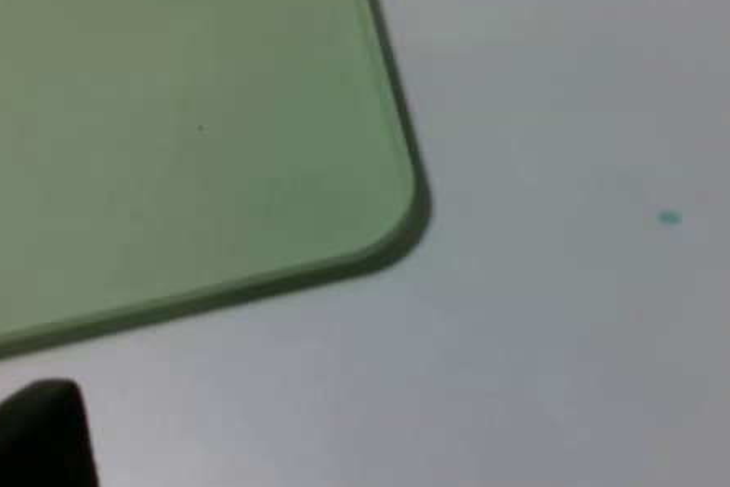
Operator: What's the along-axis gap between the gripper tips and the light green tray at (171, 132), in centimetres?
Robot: Around 31.5 cm.
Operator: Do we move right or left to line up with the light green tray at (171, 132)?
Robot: Left.
